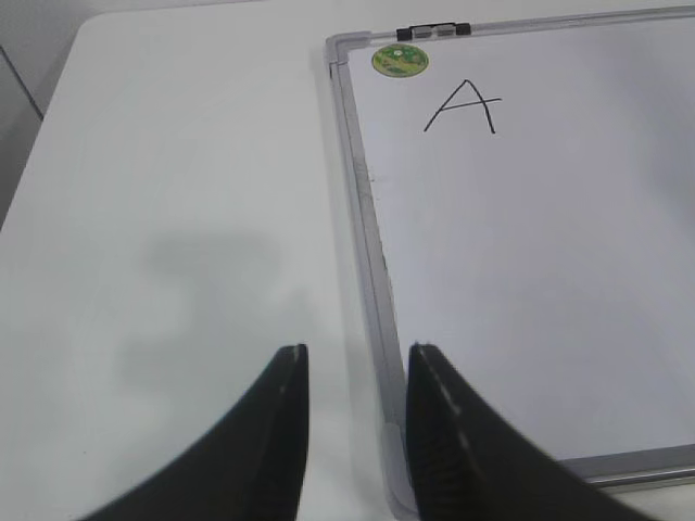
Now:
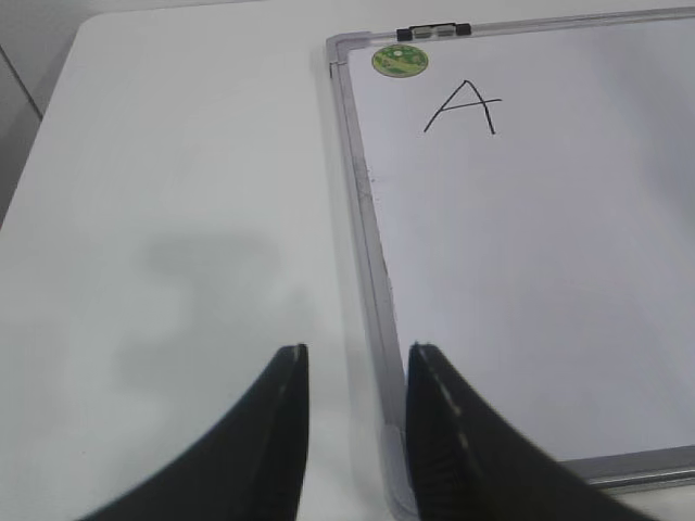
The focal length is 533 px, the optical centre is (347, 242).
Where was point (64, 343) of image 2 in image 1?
[66, 343]
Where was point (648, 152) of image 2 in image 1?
[648, 151]
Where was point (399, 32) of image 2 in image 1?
[398, 31]
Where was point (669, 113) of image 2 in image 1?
[669, 112]
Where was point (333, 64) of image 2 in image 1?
[333, 64]
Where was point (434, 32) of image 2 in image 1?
[434, 31]
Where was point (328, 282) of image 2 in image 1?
[328, 282]
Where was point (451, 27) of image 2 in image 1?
[450, 27]
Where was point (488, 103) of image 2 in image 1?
[488, 103]
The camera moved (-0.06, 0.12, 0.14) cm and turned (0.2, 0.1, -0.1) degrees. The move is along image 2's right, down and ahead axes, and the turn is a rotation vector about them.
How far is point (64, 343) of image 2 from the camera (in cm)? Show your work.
In image 1: (66, 343)
Lens distortion: small
Corrected for the turn = (66, 343) rotated by (-0.2, -0.1, 0.1) degrees = (64, 345)
Parallax in y = 345 - 343 = 2 px, too small to triangulate
Depth by eye ~ 35.2 cm
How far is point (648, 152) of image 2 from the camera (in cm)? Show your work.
In image 1: (648, 151)
Lens distortion: small
Corrected for the turn = (648, 151) rotated by (-0.2, -0.1, 0.1) degrees = (647, 154)
Parallax in y = 154 - 152 = 2 px, too small to triangulate
Depth by eye ~ 44.2 cm
